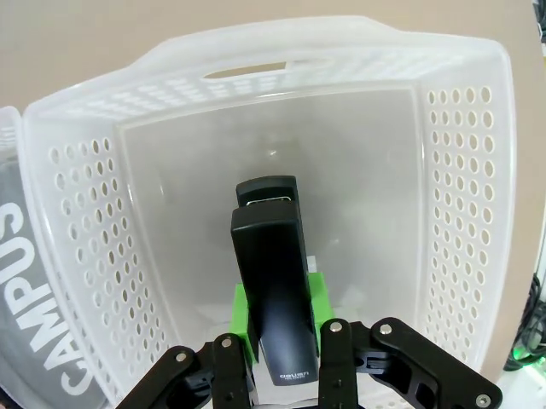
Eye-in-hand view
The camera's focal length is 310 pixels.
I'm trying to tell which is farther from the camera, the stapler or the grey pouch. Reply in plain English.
Seen from the camera, of the stapler and the grey pouch the further one is the grey pouch.
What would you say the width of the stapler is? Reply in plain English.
Width-wise, the stapler comes in at 26 mm.
